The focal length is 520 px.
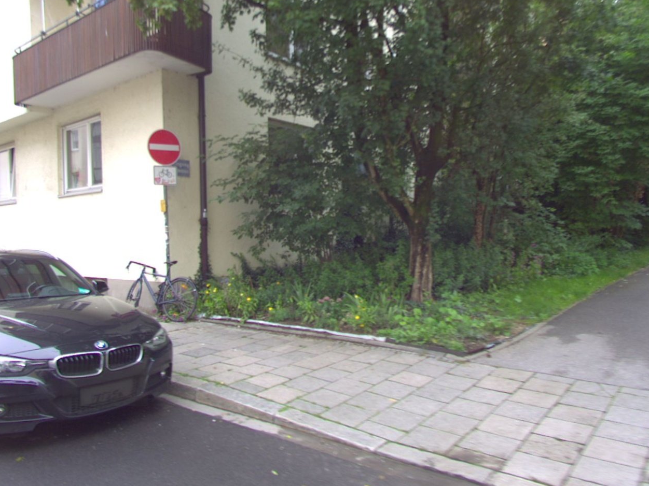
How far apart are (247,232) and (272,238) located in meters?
0.95

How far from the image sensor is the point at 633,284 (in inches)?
428

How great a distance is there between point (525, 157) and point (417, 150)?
290cm

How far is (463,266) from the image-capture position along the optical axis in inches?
366

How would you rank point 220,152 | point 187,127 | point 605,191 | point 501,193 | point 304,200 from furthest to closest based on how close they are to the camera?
point 605,191
point 501,193
point 220,152
point 187,127
point 304,200

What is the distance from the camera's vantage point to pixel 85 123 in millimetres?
10501

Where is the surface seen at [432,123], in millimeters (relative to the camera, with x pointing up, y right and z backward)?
(1854, 1701, -8332)

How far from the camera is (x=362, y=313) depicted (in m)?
7.49

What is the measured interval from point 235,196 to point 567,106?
6272 mm

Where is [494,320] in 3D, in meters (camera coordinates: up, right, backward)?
(-1.07, 2.37, -7.48)

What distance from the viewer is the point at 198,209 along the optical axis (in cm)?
925

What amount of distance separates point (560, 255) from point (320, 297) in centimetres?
681

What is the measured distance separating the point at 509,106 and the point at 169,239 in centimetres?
571

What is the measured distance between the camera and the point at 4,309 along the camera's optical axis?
20.3 feet

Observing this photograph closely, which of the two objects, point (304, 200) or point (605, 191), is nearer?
point (304, 200)

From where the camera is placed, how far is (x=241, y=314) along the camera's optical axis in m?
8.10

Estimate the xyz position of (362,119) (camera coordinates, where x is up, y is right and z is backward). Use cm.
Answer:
(147, 45, -636)

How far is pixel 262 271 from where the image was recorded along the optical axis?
10.6m

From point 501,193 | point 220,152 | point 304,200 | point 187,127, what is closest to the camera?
point 304,200

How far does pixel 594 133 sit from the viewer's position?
12615 millimetres

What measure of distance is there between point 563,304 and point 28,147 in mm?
11718

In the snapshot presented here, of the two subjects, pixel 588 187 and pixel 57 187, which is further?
pixel 588 187

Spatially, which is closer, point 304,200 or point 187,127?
point 304,200
